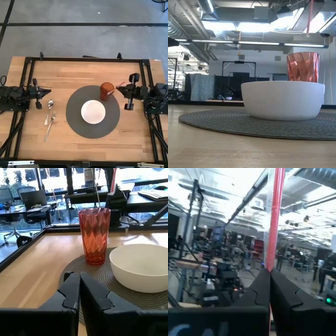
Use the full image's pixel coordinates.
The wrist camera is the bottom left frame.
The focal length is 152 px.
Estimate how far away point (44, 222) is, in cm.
275.8
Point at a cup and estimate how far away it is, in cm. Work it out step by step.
Pixel: (95, 233)
Edges: (94, 208), (94, 264)
Size in pixels = 264 - 208 = 56 px
Physical size ~ 16.7 cm
Depth = focal length * physical size / size in pixels = 152 * 16.7 / 56 = 45.3 cm
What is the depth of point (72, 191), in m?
1.085
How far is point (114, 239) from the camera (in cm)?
63.9
